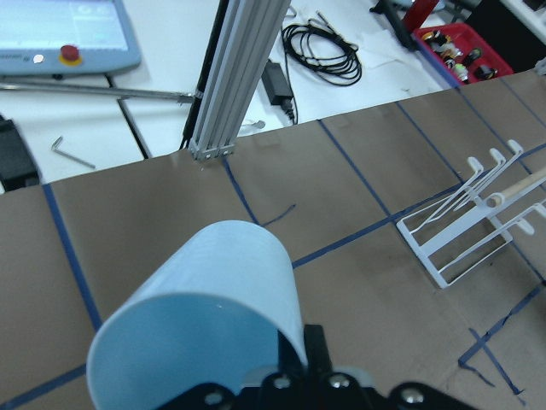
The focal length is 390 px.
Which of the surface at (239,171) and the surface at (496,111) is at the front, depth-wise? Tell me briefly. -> The surface at (239,171) is closer.
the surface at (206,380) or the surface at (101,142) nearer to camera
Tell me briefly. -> The surface at (206,380) sits closer.
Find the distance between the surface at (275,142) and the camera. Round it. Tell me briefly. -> The surface at (275,142) sits about 76 centimeters away.
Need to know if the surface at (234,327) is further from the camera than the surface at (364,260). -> No
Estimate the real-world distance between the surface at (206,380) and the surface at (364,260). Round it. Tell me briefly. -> About 52 centimeters apart.
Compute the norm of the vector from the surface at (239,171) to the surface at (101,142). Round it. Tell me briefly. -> Just about 25 centimeters.
